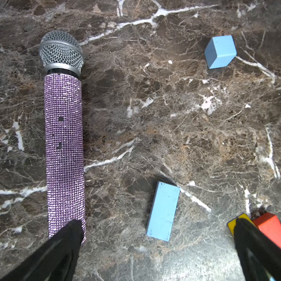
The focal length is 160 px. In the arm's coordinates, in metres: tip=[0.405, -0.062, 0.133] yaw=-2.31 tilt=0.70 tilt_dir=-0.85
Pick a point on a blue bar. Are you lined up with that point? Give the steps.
Blue bar: at (163, 212)
Spot straight below the gripper: (148, 198)
Gap right in the image ≈ 0.018 m
Gap up in the image ≈ -0.014 m
Image right, in the arm's axes = (cos(yaw), sin(yaw)) = (cos(-2.31), sin(-2.31)) = (-0.674, -0.739)
Image up, in the arm's axes = (-sin(yaw), cos(yaw)) = (0.739, -0.674)
Move = gap right × image right + gap up × image up = 0.018 × (-0.674, -0.739) + (-0.014) × (0.739, -0.674) = (-0.022, -0.004) m
Goal = tip + move = (0.405, -0.062) + (-0.022, -0.004) = (0.383, -0.066) m
Length of the move = √((-0.022)² + (-0.004)²) = 0.022 m
Lined up (within 0.02 m)? 0.022 ≥ 0.02, so no
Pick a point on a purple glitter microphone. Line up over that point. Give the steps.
Purple glitter microphone: at (63, 135)
Spot straight below the gripper: (148, 198)
Gap right in the image ≈ -0.095 m
Gap up in the image ≈ 0.067 m
Image right, in the arm's axes = (cos(yaw), sin(yaw)) = (cos(-2.31), sin(-2.31)) = (-0.674, -0.739)
Image up, in the arm's axes = (-sin(yaw), cos(yaw)) = (0.739, -0.674)
Move = gap right × image right + gap up × image up = -0.095 × (-0.674, -0.739) + 0.067 × (0.739, -0.674) = (0.114, 0.025) m
Goal = tip + move = (0.405, -0.062) + (0.114, 0.025) = (0.519, -0.037) m
Length of the move = √(0.114² + 0.025²) = 0.117 m
Lined up to begin with (within 0.02 m)? 0.117 ≥ 0.02, so no
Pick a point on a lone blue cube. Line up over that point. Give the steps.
Lone blue cube: at (220, 51)
Spot straight below the gripper: (148, 198)
Gap right in the image ≈ 0.099 m
Gap up in the image ≈ 0.187 m
Image right, in the arm's axes = (cos(yaw), sin(yaw)) = (cos(-2.31), sin(-2.31)) = (-0.674, -0.739)
Image up, in the arm's axes = (-sin(yaw), cos(yaw)) = (0.739, -0.674)
Move = gap right × image right + gap up × image up = 0.099 × (-0.674, -0.739) + 0.187 × (0.739, -0.674) = (0.071, -0.199) m
Goal = tip + move = (0.405, -0.062) + (0.071, -0.199) = (0.476, -0.261) m
Length of the move = √(0.071² + (-0.199)²) = 0.211 m
Lined up to begin with (within 0.02 m)? 0.211 ≥ 0.02, so no
